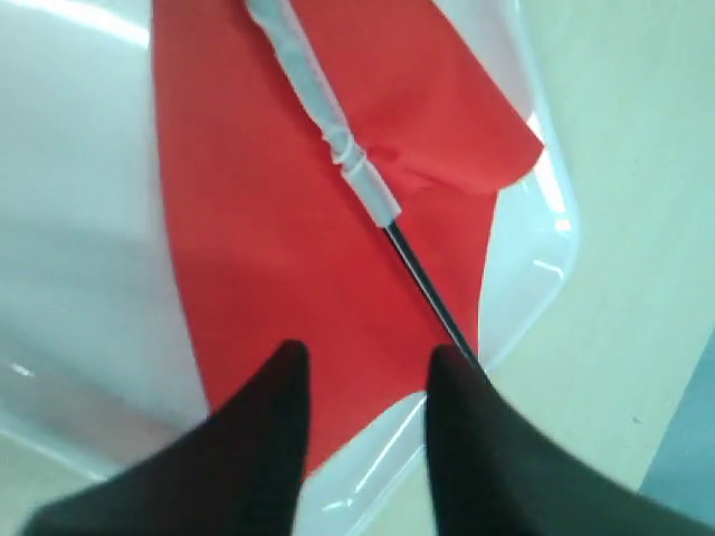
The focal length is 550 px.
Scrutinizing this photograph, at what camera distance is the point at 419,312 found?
25.5cm

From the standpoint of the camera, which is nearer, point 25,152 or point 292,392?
point 292,392

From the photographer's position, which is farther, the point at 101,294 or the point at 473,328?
the point at 473,328

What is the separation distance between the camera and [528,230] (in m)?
0.294

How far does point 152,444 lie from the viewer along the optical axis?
19.5 centimetres

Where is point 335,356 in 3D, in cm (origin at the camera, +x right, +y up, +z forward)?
(-0.9, -4.6, 23.1)

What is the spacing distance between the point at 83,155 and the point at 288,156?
0.209ft

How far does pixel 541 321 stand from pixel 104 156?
0.884 feet

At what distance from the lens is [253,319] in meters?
0.200

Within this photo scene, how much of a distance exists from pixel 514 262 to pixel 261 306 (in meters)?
0.149

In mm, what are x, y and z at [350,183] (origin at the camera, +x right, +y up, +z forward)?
(-2, 24, 208)

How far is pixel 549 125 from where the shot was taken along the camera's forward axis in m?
0.281

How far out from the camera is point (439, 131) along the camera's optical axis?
0.735 ft

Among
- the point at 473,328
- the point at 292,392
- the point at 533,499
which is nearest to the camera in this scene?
the point at 533,499

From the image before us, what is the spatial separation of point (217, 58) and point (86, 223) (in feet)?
0.202

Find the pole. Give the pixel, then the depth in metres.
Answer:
(419,274), 0.246 metres

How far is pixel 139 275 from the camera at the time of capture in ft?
0.572

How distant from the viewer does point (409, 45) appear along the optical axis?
0.204 meters
